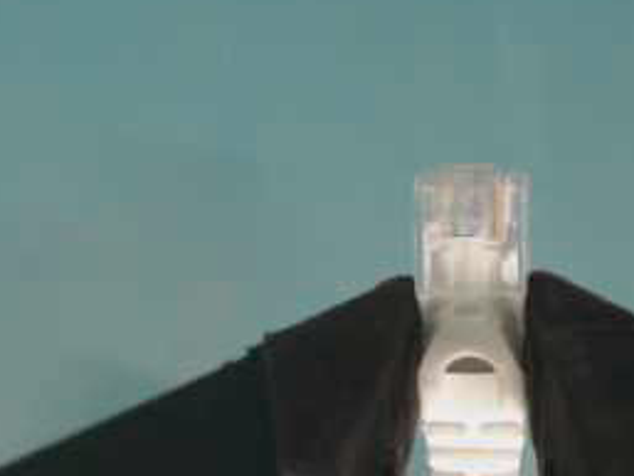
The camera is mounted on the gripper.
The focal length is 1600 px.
Which lies at the greater depth: the point at (171, 279) or the point at (610, 447)? the point at (171, 279)
For this photo, is the point at (479, 334) or the point at (75, 218) closer to the camera? the point at (479, 334)
What is the distance between the camera and the point at (344, 213) in cm? approximately 23 centimeters
Give an estimate of the distance between the point at (40, 302) and the point at (610, 447). Measure in cm. approximately 16 centimeters
depth from camera for the point at (146, 156)
Measure in cm. approximately 23 centimeters
